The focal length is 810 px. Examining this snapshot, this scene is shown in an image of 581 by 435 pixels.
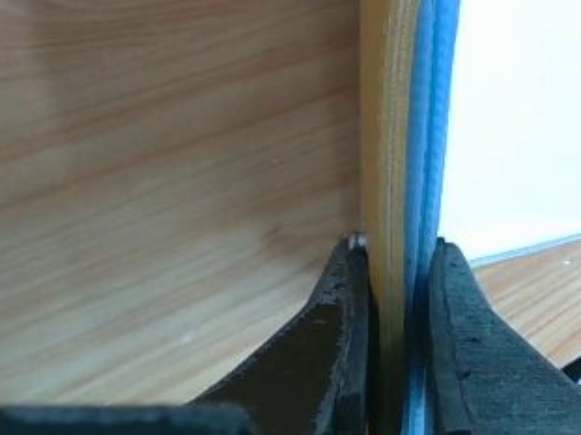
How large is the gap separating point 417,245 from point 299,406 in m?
0.041

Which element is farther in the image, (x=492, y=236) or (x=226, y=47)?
(x=492, y=236)

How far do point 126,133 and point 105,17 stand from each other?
2.4 centimetres

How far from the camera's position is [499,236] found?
7.99 inches

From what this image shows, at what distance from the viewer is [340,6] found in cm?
17.5

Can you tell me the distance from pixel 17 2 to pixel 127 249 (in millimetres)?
55

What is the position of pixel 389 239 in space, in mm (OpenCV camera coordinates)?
(14, 3, 114)

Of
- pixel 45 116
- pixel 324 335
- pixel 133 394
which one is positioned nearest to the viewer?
pixel 324 335

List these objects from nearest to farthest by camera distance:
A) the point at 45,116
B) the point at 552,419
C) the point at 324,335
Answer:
the point at 552,419
the point at 324,335
the point at 45,116

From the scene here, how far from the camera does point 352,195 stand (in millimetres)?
195

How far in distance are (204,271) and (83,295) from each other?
2.6 centimetres

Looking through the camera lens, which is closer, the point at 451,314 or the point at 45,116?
the point at 451,314

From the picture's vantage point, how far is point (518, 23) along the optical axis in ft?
0.551

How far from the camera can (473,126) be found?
18.0cm

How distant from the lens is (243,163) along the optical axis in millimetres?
181

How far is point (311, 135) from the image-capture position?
0.185 meters

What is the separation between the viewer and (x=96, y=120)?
0.543 ft

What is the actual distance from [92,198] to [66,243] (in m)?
0.011

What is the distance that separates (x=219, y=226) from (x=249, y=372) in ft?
0.318

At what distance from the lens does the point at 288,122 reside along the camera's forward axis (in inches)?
7.15

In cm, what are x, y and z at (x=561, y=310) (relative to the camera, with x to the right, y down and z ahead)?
(8.3, 2.9, 24.1)

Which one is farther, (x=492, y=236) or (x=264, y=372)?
(x=492, y=236)

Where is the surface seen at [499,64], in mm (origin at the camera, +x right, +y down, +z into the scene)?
(46, -34, 173)
